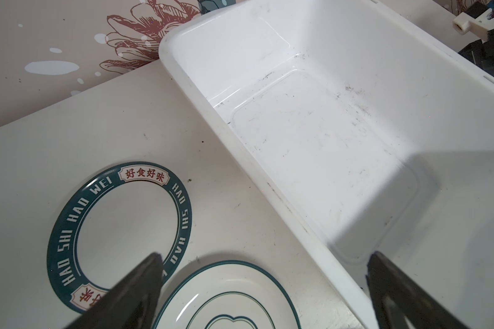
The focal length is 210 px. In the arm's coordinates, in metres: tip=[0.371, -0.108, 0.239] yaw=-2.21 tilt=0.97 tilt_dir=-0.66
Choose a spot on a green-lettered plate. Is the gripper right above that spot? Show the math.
Green-lettered plate: at (118, 237)
Spot straight below the gripper: (256, 265)
Gap right in the image ≈ -0.193 m
Gap up in the image ≈ 0.035 m
Image right, in the arm's axes = (cos(yaw), sin(yaw)) = (cos(-2.21), sin(-2.21)) = (-0.597, -0.803)
Image up, in the arm's axes = (-sin(yaw), cos(yaw)) = (0.803, -0.597)
Move = gap right · image right + gap up · image up = -0.193 · (-0.597, -0.803) + 0.035 · (0.803, -0.597) = (0.143, 0.134) m
New position = tip + move = (0.371, -0.108) + (0.143, 0.134) = (0.514, 0.026) m
Distance to move = √(0.143² + 0.134²) = 0.196 m
Lined up (within 0.02 m)? 0.196 ≥ 0.02, so no
